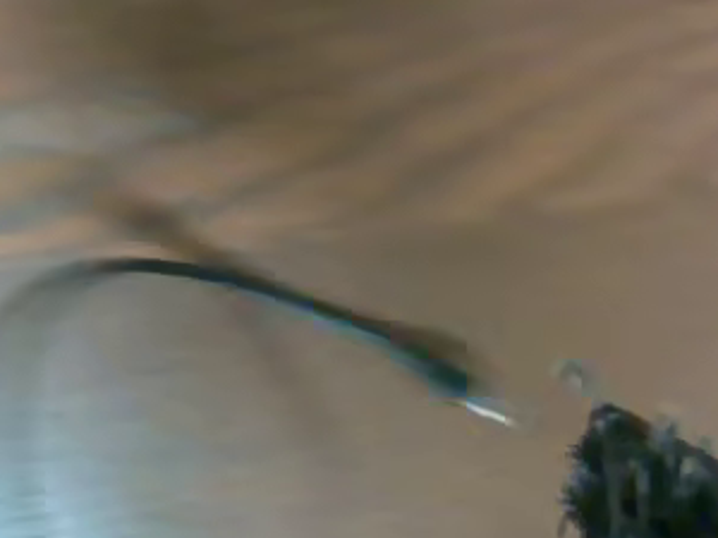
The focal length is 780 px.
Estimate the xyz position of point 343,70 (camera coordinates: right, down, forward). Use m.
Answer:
(-0.006, -0.066, 0.259)

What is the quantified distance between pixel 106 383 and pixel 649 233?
192 millimetres

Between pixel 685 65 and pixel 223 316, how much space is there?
185mm

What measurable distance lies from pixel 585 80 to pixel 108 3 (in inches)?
6.49

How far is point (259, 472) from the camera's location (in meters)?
0.25

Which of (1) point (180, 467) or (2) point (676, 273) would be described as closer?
(1) point (180, 467)

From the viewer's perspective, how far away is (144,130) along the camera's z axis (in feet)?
0.79

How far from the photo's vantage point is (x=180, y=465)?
24.5 cm

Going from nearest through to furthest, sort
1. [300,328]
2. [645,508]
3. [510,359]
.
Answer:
1. [645,508]
2. [300,328]
3. [510,359]

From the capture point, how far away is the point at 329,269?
0.849 ft

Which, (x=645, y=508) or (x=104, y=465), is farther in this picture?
(x=104, y=465)

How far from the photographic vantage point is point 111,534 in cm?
23.8

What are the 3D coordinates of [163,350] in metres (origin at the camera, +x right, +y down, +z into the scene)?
(-0.062, 0.026, 0.242)

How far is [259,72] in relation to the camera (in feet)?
0.82

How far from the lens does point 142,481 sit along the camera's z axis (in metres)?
0.24

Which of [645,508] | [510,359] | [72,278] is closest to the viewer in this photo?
[645,508]

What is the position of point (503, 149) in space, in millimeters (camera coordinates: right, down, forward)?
(47, -41, 277)

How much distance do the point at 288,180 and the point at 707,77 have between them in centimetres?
15.6

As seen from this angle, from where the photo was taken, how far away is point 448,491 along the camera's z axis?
272 mm

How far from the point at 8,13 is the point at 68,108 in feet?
0.12

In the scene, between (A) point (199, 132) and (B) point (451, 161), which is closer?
(A) point (199, 132)

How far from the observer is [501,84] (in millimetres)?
276
